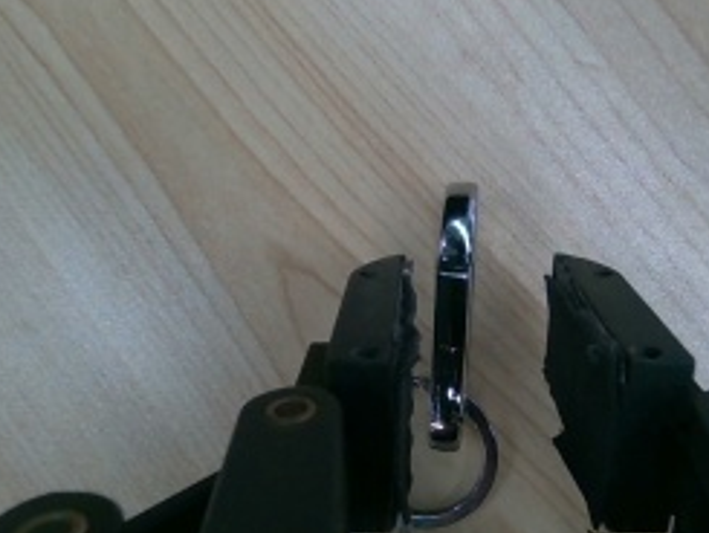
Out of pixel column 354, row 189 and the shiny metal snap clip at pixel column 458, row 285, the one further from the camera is pixel column 354, row 189.
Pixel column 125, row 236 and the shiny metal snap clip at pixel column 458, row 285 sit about 7.4 cm from each other.
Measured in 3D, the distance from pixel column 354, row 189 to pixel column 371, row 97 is 2.0 cm.
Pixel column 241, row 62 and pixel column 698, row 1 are 9.5 cm apart.
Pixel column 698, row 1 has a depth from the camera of 12.0 cm.
